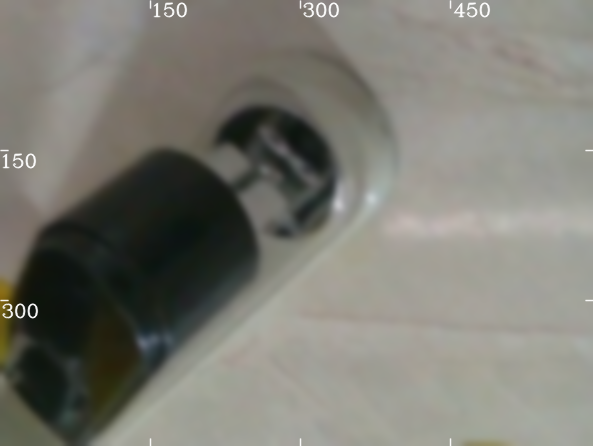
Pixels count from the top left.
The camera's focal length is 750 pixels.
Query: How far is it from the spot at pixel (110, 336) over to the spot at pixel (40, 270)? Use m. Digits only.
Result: 0.015
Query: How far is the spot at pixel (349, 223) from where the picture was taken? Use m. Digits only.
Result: 0.143
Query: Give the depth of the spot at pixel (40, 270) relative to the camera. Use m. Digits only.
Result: 0.111
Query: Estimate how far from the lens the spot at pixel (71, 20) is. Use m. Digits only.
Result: 0.162
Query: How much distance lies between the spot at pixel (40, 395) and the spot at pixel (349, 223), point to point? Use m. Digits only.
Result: 0.064
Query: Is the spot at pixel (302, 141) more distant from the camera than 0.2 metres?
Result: No
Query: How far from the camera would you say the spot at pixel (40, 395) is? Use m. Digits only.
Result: 0.125
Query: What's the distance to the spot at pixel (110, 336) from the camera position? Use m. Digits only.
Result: 0.108
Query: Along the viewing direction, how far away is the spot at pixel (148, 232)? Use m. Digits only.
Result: 0.108
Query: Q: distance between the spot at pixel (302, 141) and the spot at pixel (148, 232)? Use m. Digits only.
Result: 0.038
